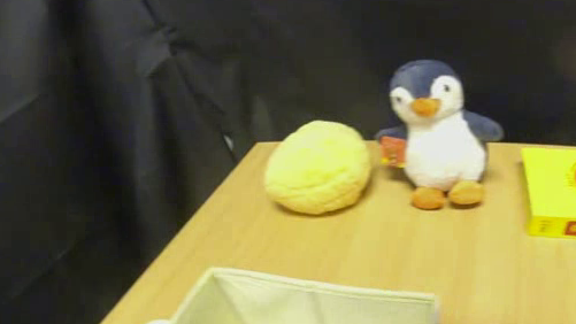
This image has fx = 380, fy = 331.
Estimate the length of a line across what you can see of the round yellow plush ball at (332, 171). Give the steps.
Physical size: about 14.4 cm
Edge pixels: (274, 152), (365, 183)
Apparent size = sqrt((365 - 274)^2 + (183 - 152)^2) = 96 px
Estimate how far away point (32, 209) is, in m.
0.795
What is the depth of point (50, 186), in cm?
82.3
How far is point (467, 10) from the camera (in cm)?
49.8
